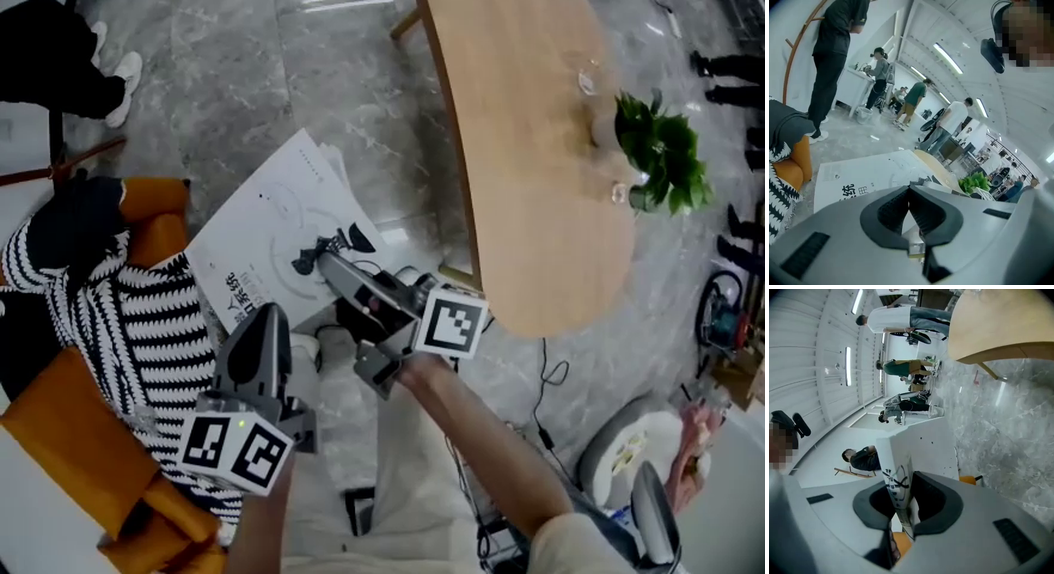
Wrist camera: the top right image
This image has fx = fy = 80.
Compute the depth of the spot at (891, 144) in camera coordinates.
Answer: About 158.4 centimetres.
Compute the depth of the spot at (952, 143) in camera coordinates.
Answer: About 251.5 centimetres.
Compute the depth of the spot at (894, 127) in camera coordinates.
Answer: About 236.3 centimetres.
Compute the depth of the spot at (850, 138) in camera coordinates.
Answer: About 107.7 centimetres.
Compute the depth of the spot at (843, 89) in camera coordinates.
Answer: About 115.9 centimetres.
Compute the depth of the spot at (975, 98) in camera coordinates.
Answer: About 323.9 centimetres.
